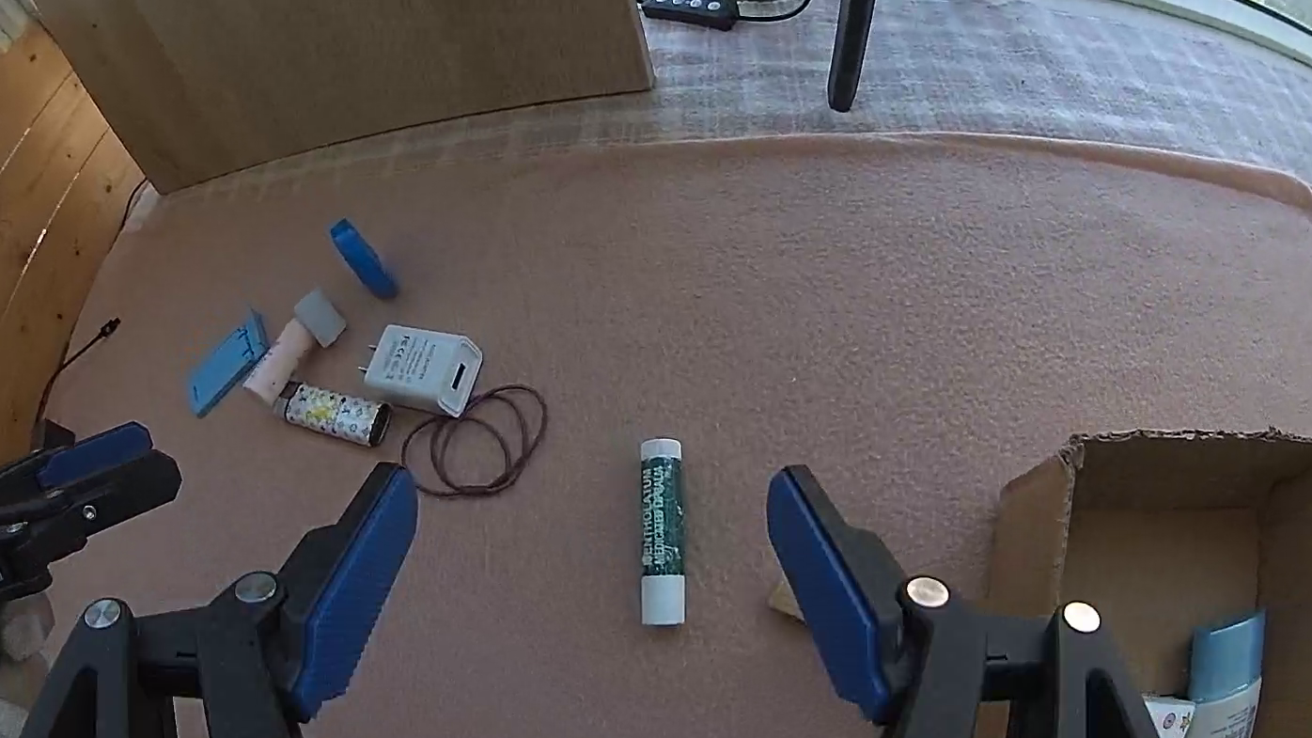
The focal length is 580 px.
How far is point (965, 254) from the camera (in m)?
0.22
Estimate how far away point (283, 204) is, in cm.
40.3
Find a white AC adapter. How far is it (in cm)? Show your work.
Location: (422, 369)
Opposite edges: (413, 407), (430, 331)
Size in the image = sqrt((430 - 413)**2 + (407 - 331)**2) = 78 px
True size ~ 3.6 cm
Distance = focal length * true size / size in the image = 580 * 3.6 / 78 = 26.8 cm
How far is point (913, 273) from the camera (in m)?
0.23
